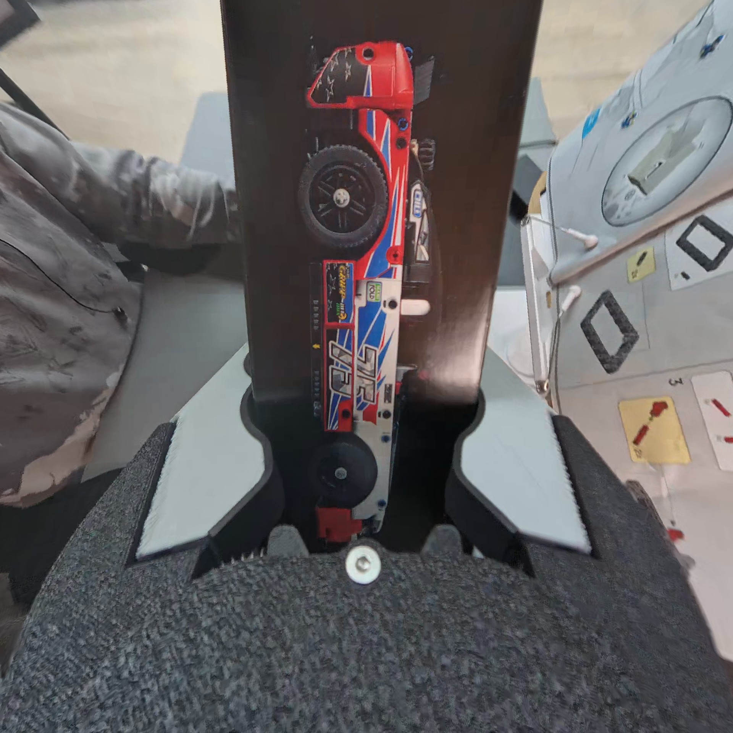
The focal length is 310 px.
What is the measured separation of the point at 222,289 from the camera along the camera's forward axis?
20.91 inches

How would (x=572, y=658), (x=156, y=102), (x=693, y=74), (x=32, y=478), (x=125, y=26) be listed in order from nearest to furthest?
1. (x=572, y=658)
2. (x=693, y=74)
3. (x=32, y=478)
4. (x=156, y=102)
5. (x=125, y=26)

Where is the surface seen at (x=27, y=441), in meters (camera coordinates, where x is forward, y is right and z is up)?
(0.387, -0.427, -0.094)

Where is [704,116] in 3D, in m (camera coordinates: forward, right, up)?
(0.207, 0.228, 0.169)

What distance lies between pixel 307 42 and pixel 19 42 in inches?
146.11

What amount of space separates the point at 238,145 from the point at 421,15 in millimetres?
48

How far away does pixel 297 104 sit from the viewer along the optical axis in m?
0.070

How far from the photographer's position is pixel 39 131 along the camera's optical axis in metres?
0.367

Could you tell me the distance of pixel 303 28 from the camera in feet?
0.216

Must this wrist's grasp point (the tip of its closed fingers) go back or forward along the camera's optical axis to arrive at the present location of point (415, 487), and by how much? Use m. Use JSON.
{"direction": "back", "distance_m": 0.054}

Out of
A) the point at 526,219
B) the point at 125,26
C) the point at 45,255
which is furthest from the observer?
the point at 125,26

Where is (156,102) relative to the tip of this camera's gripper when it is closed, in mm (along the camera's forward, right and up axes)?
(1634, -1221, 1521)

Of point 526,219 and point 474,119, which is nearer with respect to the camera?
point 474,119

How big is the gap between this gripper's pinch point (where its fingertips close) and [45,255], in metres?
0.475

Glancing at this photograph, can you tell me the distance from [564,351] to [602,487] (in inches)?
9.36

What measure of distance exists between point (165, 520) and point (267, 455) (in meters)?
0.023

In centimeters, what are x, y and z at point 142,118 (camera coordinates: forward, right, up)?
(174.8, -127.3, 141.2)

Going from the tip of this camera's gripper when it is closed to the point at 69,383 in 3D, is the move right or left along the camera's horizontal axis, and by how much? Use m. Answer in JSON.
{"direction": "left", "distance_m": 0.405}

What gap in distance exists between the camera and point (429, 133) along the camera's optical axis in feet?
0.233

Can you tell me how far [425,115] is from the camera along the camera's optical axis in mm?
70

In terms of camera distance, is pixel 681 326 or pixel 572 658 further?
pixel 681 326

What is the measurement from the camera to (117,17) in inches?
82.53

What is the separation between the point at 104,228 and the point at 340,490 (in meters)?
0.566

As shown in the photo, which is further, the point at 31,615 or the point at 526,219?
the point at 526,219

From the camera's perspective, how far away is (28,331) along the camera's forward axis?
36.9 centimetres

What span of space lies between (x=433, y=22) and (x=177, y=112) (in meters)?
2.432

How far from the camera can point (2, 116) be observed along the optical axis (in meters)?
0.344
